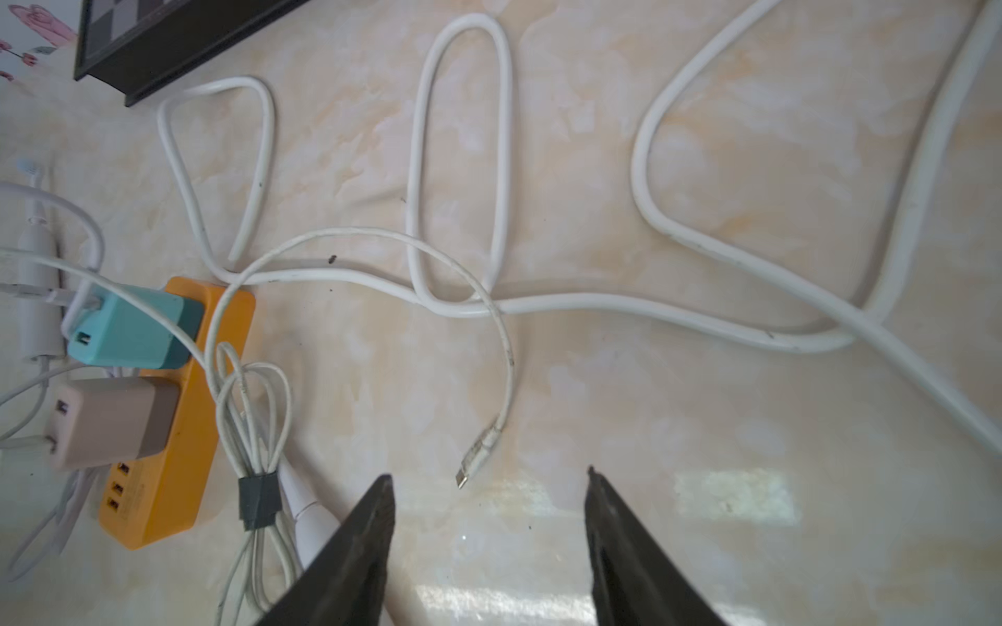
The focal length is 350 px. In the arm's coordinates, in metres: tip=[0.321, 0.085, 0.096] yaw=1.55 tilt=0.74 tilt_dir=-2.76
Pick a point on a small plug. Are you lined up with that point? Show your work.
Small plug: pixel (480, 453)
Spot straight below the gripper: (546, 448)
Offset right in the image ≈ -0.034 m
Offset up in the image ≈ -0.004 m
Image right, in the arm's axes = (cos(yaw), sin(yaw)) = (cos(1.55), sin(1.55)) = (0.021, 1.000)
Image up, in the arm's axes = (-sin(yaw), cos(yaw)) = (-1.000, 0.021)
Move = offset right · image right + offset up · image up = -0.034 · (0.021, 1.000) + (-0.004) · (-1.000, 0.021) = (0.003, -0.034) m
New position = tip + move = (0.321, 0.085) + (0.003, -0.034) = (0.324, 0.051) m
Distance to move = √(0.003² + (-0.034)²) = 0.034 m
Lined up (within 0.02 m)? 0.034 ≥ 0.02, so no
